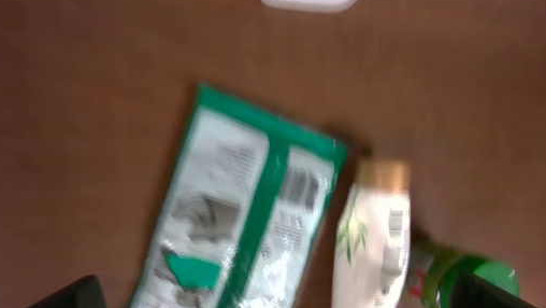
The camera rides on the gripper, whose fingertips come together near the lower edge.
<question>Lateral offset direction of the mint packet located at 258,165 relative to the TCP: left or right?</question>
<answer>left</answer>
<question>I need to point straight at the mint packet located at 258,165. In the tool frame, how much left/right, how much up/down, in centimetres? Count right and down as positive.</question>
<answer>[-1.7, 5.2]</answer>
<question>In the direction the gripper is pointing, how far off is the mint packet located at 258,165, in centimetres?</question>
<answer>19.0</answer>
